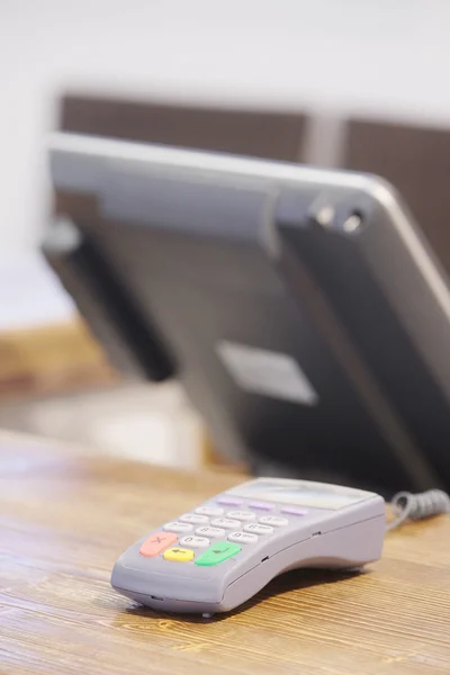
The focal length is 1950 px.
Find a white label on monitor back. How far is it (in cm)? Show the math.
Position in the image: (267, 372)
Edge pixels: (216, 349), (317, 397)
Apparent size = √((317 − 216)² + (397 − 349)²) = 112 px
True size ≈ 7.7 cm
Distance = focal length × true size / apparent size = 1950 × 7.7 / 112 = 134.1 cm
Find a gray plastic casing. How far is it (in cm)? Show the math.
Position in the image: (258, 558)
Edge pixels: (116, 590), (384, 522)
Apparent size = √((384 − 116)² + (590 − 522)²) = 276 px
True size ≈ 13.2 cm
Distance = focal length × true size / apparent size = 1950 × 13.2 / 276 = 93.3 cm
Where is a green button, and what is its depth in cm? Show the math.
Position in the image: (218, 554)
Edge pixels: (195, 561), (239, 546)
Apparent size = √((239 − 195)² + (561 − 546)²) = 46 px
True size ≈ 2.2 cm
Distance = focal length × true size / apparent size = 1950 × 2.2 / 46 = 93.3 cm
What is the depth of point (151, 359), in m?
1.50
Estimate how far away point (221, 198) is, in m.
1.22
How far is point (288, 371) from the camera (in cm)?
131.5
